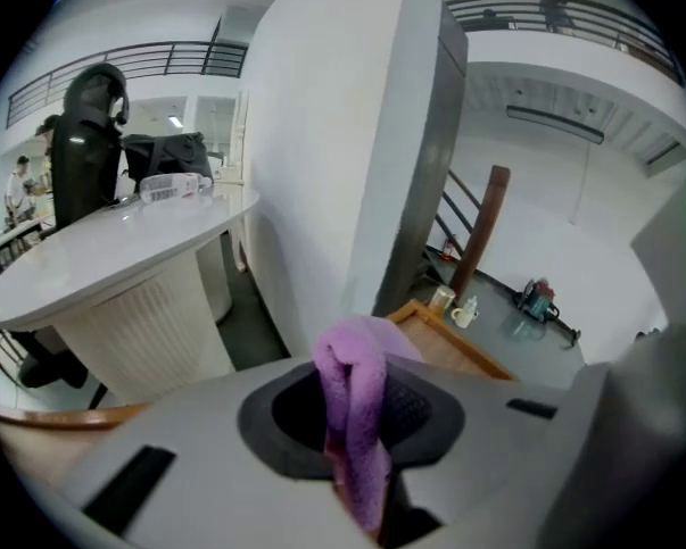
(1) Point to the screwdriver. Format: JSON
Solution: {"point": null}
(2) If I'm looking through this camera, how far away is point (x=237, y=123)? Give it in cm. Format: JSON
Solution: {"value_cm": 93.1}
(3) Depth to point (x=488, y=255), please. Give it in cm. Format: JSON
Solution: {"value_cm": 207.8}
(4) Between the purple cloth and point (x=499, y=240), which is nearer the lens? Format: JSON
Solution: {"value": "purple cloth"}
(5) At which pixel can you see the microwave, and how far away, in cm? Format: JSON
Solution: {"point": null, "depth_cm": null}
